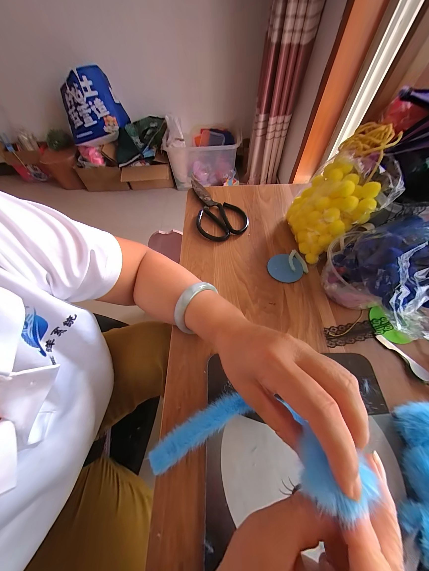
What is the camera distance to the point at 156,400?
49.0 centimetres

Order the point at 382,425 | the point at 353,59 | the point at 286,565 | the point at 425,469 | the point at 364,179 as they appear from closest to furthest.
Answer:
1. the point at 286,565
2. the point at 425,469
3. the point at 382,425
4. the point at 364,179
5. the point at 353,59

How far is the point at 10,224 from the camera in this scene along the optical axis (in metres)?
0.161

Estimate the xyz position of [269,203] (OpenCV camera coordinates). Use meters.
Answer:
(0.122, -0.180, 0.405)

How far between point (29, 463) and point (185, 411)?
0.153 m

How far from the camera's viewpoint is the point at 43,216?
18.7cm

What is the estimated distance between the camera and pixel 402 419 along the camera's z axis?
19.5cm

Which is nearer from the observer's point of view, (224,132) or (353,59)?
(353,59)

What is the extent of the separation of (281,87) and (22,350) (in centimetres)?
133.4

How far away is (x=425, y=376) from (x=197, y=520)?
0.985ft

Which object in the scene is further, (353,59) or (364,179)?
(353,59)

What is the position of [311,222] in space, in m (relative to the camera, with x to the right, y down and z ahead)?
(0.152, -0.098, 0.289)

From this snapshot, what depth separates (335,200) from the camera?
0.261 m

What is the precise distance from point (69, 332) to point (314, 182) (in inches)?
16.04

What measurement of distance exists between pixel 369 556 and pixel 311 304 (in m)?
0.233

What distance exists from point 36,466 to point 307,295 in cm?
37.8

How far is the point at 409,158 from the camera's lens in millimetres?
236

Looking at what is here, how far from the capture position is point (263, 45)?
796mm

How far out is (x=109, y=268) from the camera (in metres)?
0.234

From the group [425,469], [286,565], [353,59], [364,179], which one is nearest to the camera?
[286,565]

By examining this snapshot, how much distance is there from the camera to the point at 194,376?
24.2 centimetres

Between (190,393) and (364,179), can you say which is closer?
(190,393)

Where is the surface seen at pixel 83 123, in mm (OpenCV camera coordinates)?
(-831, -1029, 1168)
